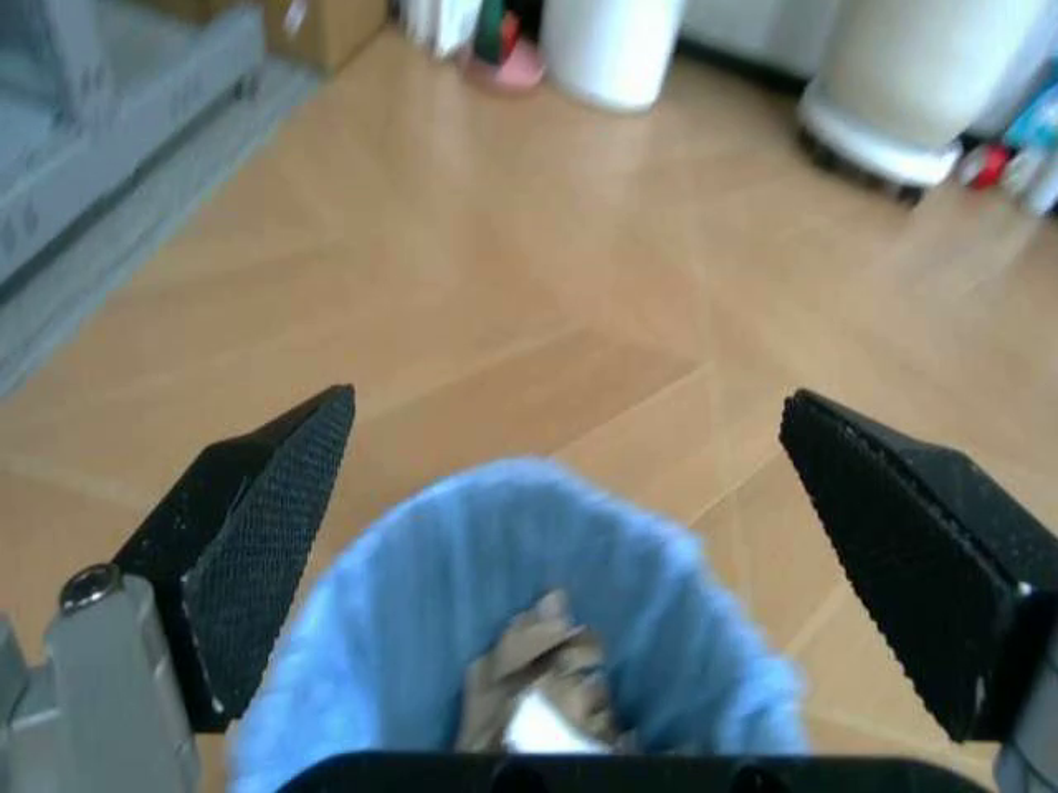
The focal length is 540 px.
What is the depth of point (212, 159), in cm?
89.6
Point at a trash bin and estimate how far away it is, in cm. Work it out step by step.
Pixel: (607, 48)
Opposite edges: (544, 55), (670, 55)
Size in pixels = 670 - 544 = 126 px
Actual size ~ 32.2 cm
Depth = focal length * actual size / size in pixels = 540 * 32.2 / 126 = 138.0 cm
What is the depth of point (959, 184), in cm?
161.7
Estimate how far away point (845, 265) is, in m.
1.153
